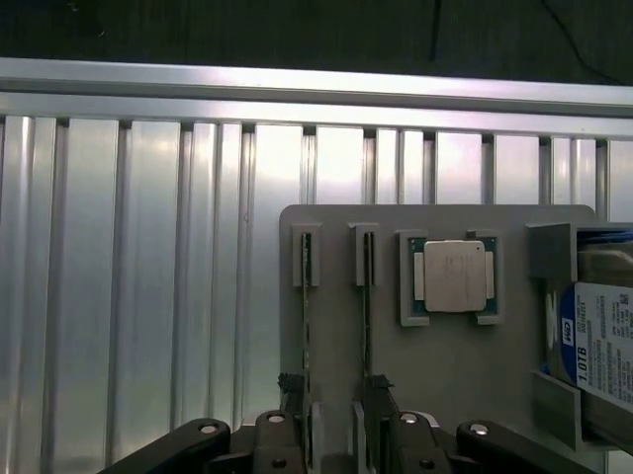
Tell me how far into the scene the square silver processor @ (453, 276) sits, measured from the camera.
Answer: 23.3 centimeters
What's the distance between the square silver processor @ (453, 276) and the hard drive @ (593, 335)?
Answer: 7.7 centimeters
The hard drive @ (593, 335) is how far from the camera?
Answer: 20.4 centimeters
Tell me how far into the scene the slatted aluminium table @ (129, 276) sits, measured from the camera.
Answer: 24.7 centimeters
If I'm looking through this camera, how far away is the grey holder tray @ (445, 365)?
Answer: 24.5 centimeters
Let me know the depth of the ram @ (305, 296).
Answer: 22.4 centimeters
What's the straight distance from the ram @ (305, 296) over to the point at (589, 310)?
Answer: 15.4 centimeters
